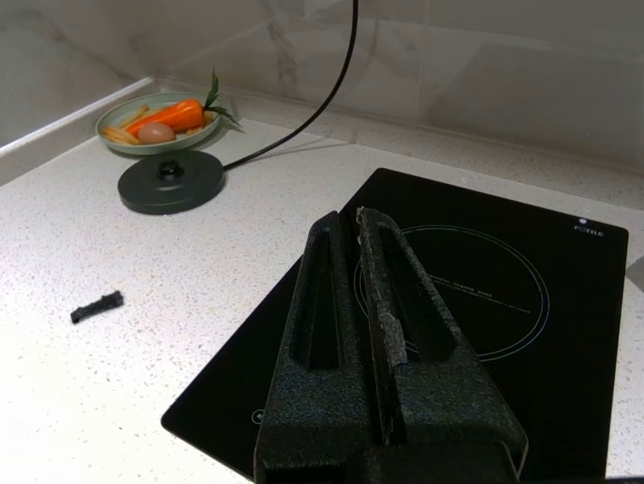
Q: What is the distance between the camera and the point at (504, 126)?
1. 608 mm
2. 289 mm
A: 1.
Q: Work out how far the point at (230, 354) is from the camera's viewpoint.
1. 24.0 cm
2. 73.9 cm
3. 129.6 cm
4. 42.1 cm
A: 4.
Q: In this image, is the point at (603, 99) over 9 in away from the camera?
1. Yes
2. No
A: 1.
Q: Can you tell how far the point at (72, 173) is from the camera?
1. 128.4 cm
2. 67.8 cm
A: 2.
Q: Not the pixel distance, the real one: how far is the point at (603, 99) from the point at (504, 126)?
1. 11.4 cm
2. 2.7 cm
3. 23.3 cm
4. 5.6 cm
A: 1.
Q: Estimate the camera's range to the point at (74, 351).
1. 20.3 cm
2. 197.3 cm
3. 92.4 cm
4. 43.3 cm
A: 4.
